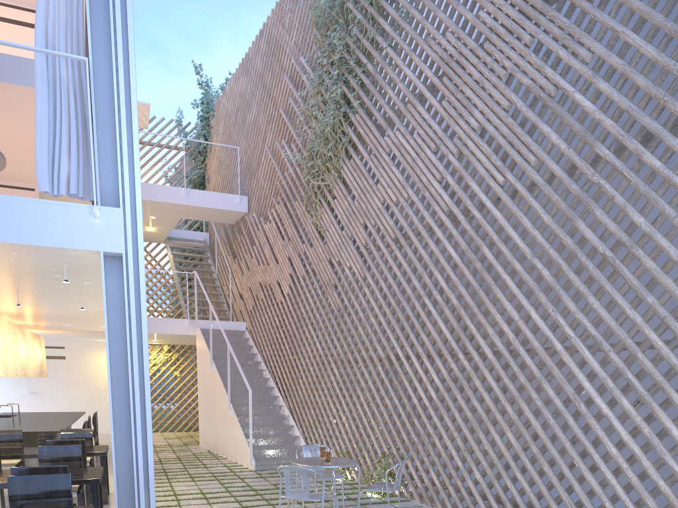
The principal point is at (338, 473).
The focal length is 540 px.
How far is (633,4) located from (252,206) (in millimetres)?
4526

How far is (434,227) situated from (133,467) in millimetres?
2118

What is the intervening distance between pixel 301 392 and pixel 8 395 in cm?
436

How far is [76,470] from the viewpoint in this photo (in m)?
2.52

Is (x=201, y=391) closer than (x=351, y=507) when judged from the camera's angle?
No

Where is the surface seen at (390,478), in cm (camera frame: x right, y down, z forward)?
(34, 4, 358)

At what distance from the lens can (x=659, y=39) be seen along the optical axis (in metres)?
3.10

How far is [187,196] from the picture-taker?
225 inches

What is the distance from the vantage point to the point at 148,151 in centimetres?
719

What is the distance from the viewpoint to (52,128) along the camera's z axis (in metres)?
2.09

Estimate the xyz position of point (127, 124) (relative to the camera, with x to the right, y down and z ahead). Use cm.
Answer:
(-81, -134, 209)

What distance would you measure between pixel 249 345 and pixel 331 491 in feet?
10.1

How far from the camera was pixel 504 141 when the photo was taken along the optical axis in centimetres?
260

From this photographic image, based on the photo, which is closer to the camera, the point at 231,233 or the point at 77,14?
the point at 77,14

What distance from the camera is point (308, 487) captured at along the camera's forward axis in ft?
8.19

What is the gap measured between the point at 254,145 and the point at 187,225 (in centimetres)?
217

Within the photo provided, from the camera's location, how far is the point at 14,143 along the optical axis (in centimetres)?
428

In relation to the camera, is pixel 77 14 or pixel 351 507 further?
pixel 351 507

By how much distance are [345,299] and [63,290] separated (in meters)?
1.91

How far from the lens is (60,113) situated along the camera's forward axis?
2.08 metres

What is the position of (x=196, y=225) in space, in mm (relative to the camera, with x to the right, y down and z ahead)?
(-1966, -3431, 7542)

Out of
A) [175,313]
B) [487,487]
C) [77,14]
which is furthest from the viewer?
[175,313]

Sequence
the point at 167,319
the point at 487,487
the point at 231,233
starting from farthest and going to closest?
the point at 231,233, the point at 167,319, the point at 487,487
